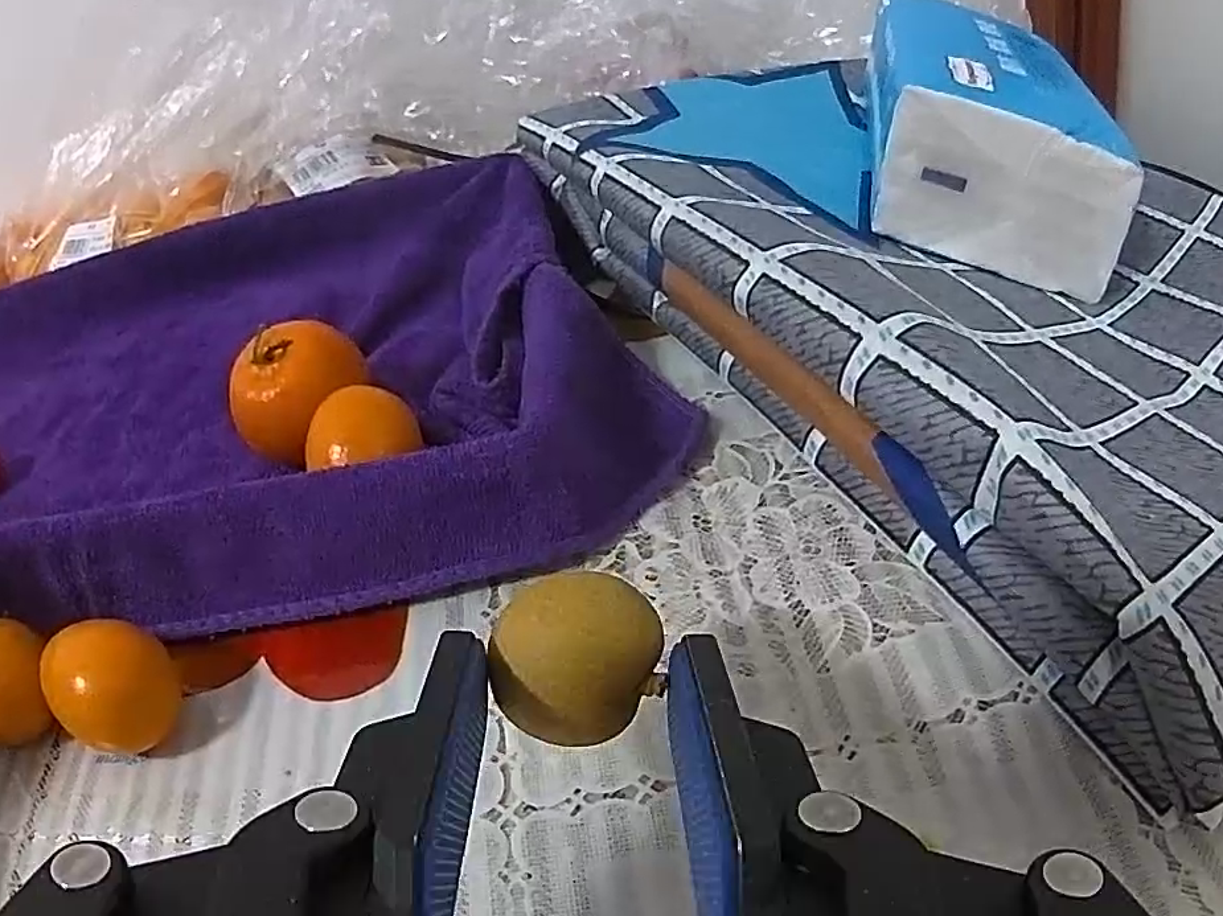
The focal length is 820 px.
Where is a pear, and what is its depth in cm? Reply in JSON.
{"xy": [577, 656], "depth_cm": 11.0}
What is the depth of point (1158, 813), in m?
0.116
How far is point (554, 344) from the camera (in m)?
0.213
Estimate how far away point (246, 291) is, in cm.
34.4
